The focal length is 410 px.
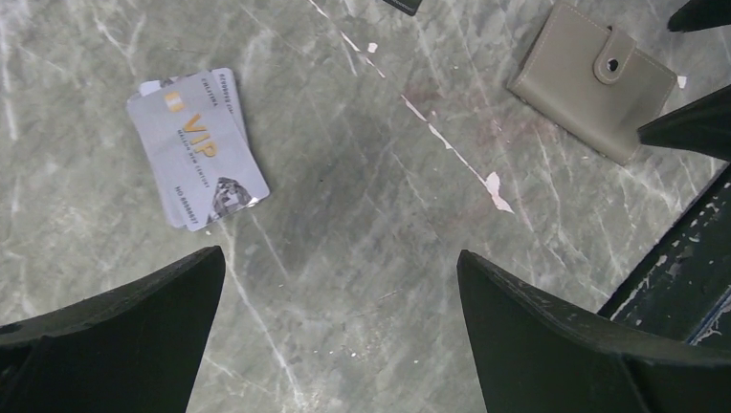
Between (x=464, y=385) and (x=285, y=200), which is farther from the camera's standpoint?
(x=464, y=385)

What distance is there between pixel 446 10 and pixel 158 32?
19.3 cm

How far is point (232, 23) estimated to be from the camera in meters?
0.265

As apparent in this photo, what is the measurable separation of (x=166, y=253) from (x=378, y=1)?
21.9cm

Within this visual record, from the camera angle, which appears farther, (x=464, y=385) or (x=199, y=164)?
(x=464, y=385)

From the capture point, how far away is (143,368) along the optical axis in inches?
3.68

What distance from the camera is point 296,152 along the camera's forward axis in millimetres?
273

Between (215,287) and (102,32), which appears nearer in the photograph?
(215,287)

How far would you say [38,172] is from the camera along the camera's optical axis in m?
0.245

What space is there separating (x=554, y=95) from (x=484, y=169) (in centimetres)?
7.1

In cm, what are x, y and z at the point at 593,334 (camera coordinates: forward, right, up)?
(7.8, 4.3, -2.4)

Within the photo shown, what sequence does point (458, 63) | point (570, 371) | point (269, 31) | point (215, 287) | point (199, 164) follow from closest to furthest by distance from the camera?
point (570, 371)
point (215, 287)
point (199, 164)
point (269, 31)
point (458, 63)

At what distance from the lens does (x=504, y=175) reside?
298 millimetres

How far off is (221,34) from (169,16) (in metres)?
0.033

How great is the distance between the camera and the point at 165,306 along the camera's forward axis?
10.3 cm

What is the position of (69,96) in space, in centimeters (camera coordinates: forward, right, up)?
(24.8, -18.3, 6.8)

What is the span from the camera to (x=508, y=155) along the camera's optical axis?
0.981 ft

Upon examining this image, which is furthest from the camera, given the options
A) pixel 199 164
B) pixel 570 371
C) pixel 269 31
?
pixel 269 31

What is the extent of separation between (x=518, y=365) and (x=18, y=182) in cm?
29.2

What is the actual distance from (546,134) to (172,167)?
257 millimetres

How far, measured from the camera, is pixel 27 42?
0.801 ft

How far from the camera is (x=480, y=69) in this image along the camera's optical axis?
29.5 centimetres

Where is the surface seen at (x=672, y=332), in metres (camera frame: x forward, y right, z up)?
(0.321, 0.237, -0.097)
